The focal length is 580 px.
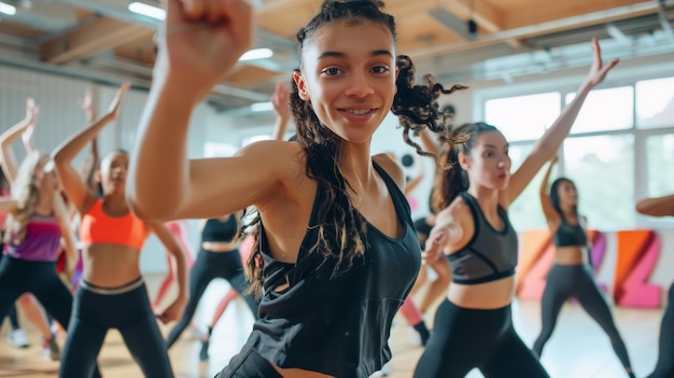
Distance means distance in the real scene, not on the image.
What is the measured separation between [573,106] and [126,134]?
931cm

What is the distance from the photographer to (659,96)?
7875mm

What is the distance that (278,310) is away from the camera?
1.11 m

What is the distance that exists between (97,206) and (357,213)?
220 cm

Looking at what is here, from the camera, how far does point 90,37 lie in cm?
800

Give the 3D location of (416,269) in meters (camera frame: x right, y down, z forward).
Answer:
(0.17, 0.17, 1.21)

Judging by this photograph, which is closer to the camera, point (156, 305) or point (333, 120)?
point (333, 120)

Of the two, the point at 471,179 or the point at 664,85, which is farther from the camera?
the point at 664,85

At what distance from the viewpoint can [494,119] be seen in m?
9.35

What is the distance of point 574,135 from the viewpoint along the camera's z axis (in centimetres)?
853

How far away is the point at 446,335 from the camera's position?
7.20ft

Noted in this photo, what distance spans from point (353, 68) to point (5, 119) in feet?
30.1

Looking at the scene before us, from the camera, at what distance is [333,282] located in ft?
3.54

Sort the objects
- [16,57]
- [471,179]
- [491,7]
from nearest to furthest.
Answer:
[471,179] < [491,7] < [16,57]

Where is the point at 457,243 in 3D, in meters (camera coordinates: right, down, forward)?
(0.49, 0.23, 2.37)

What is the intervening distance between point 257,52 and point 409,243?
647cm

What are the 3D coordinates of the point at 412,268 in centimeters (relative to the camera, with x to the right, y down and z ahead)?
(16, 17, 120)

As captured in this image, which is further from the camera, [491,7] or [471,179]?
[491,7]

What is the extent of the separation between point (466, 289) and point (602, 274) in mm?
6377

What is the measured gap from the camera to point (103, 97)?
9.98m

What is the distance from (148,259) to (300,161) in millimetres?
10136

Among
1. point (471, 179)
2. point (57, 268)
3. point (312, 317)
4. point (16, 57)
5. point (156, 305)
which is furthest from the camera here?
point (16, 57)

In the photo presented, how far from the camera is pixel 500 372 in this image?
2.10 meters
